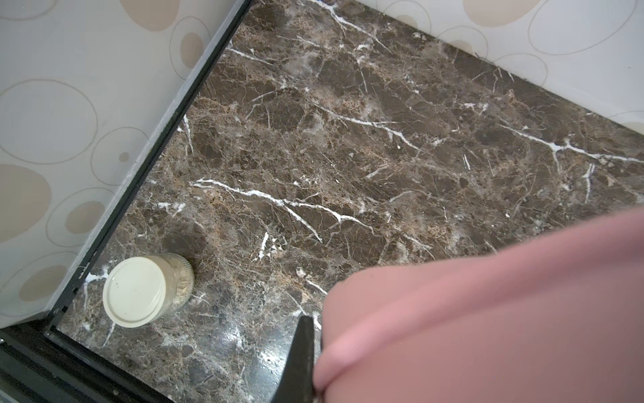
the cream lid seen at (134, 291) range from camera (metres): 0.279
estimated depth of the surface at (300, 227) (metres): 0.367
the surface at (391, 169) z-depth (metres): 0.384
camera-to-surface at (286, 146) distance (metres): 0.388
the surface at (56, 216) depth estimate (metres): 0.339
